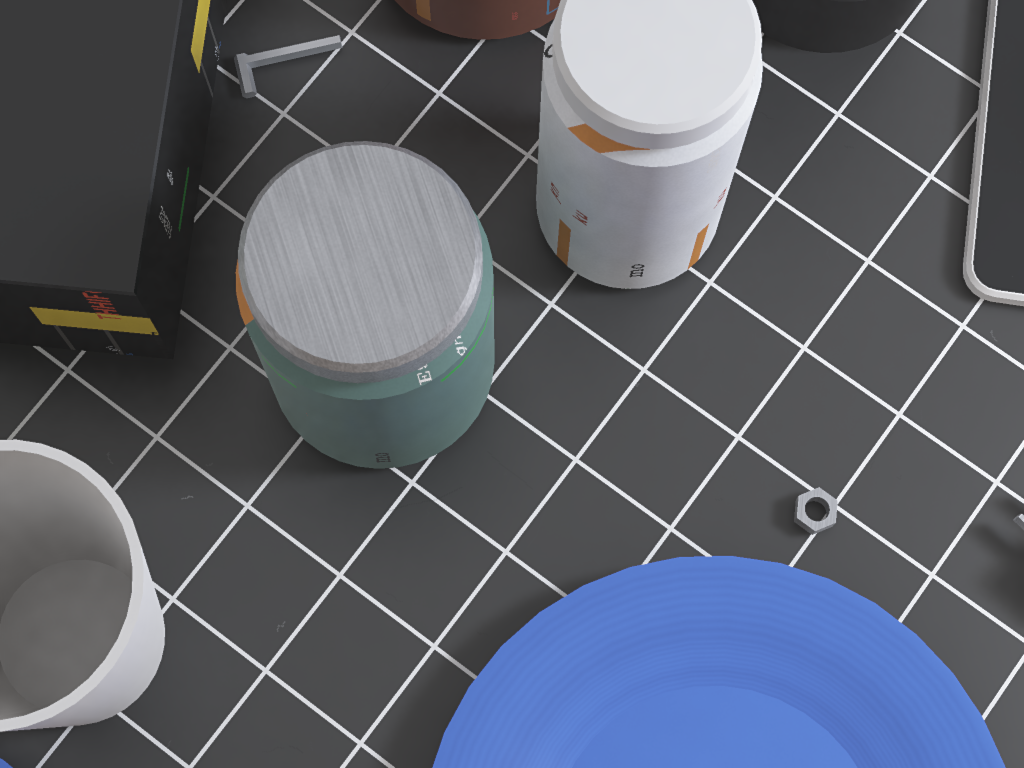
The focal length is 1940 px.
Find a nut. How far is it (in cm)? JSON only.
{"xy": [819, 498], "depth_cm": 63.9}
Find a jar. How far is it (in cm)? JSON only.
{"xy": [642, 131], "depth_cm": 53.4}
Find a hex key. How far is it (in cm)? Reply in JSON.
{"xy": [278, 56], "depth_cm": 68.1}
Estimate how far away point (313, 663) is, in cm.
62.9
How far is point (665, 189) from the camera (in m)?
0.568
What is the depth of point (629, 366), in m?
0.656
